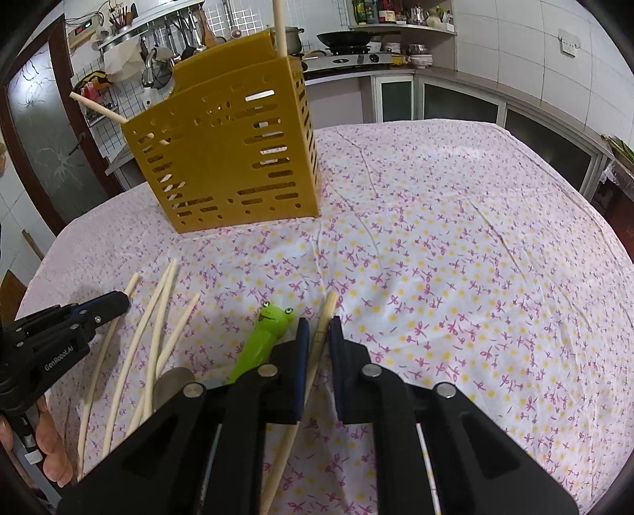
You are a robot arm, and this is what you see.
<question>What's the camera depth reading for the spot at pixel column 325, row 92? A rough figure will do. Write numbers in words.</question>
<answer>ninety-two centimetres</answer>
<question>Report the depth value at the spot at pixel column 182, row 132. A rough figure will do. Write numbers in words.</question>
<answer>fifteen centimetres</answer>
<question>Give me the range from the camera to the spot at pixel column 137, row 393. A rough figure will do. Write numbers in words.</question>
<answer>twelve centimetres</answer>
<question>camera to the spot at pixel column 285, row 356 distance pls
A rough figure will do. Write numbers in words.</question>
<answer>nine centimetres</answer>
<question>Is the spot at pixel column 397, row 419 farther from the camera than the spot at pixel column 240, row 355, or is it the other way around?</question>
<answer>the spot at pixel column 240, row 355</answer>
<question>If I'm looking through this camera, how far away is the spot at pixel column 384, row 398? A rough figure will do. Write numbers in words.</question>
<answer>six centimetres</answer>
<question>What is the true 3D distance from the spot at pixel column 240, row 355 to the spot at pixel column 182, row 132? A rough figure will do. Write numbers in words.</question>
<answer>sixteen centimetres</answer>
